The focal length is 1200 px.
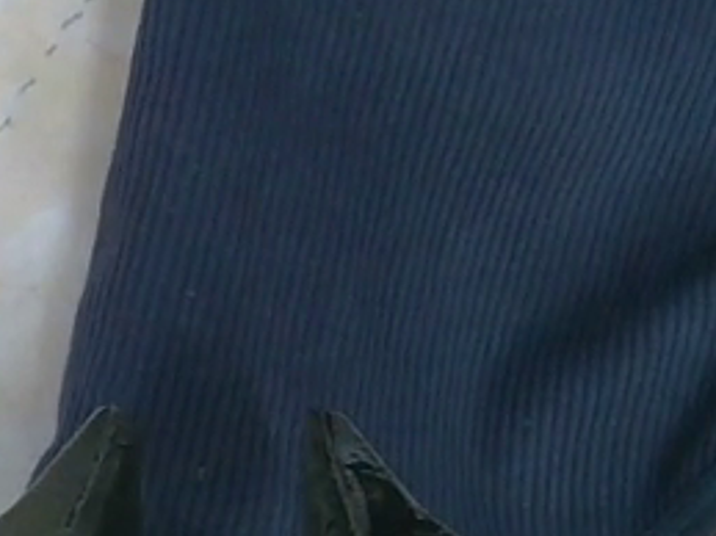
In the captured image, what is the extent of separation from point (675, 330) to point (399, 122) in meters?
0.053

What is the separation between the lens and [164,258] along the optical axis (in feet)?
0.569

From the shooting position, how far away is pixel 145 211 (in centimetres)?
17.2

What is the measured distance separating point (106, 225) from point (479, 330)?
0.194 ft

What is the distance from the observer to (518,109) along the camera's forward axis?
0.185 meters

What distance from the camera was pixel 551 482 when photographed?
0.617 ft

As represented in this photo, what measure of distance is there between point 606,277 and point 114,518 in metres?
0.100

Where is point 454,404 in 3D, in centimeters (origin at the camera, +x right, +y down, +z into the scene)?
(1.4, 2.1, 18.6)

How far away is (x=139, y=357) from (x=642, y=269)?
0.078 metres

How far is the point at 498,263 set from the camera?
0.612 ft

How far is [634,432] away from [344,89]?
0.227 feet

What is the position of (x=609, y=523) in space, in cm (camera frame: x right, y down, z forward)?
(3.8, 4.0, 19.2)

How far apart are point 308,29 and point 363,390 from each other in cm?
5.5

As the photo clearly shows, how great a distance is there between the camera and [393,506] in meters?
0.108

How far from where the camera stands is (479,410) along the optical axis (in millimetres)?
187

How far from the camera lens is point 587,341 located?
0.188 metres

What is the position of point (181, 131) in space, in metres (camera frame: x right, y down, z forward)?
(-0.026, -0.020, 0.173)

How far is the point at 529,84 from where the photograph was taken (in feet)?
0.607
